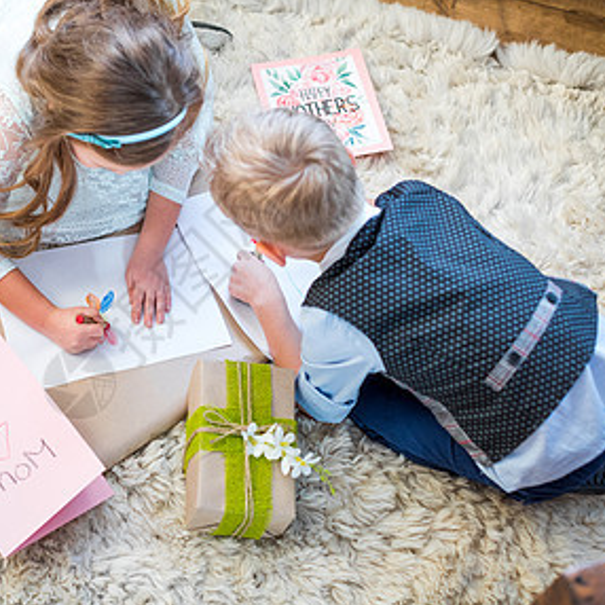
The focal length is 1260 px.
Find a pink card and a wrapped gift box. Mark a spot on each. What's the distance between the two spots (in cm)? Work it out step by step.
Pink card: pixel (7, 449), depth ~ 171.5 cm
Wrapped gift box: pixel (223, 449), depth ~ 167.8 cm
Difference across the image ~ 29.2 cm
Depth difference = 171.5 - 167.8 = 3.7 cm
Distance = sqrt(difference across the image**2 + depth difference**2) = sqrt(29.2**2 + 3.7**2) = 29.4 cm
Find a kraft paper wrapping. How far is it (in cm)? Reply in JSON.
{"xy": [81, 402], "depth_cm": 177.1}
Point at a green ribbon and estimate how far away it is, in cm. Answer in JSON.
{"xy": [233, 447], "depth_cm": 168.3}
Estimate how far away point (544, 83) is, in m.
2.058
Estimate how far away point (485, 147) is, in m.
1.997
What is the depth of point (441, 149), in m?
1.990
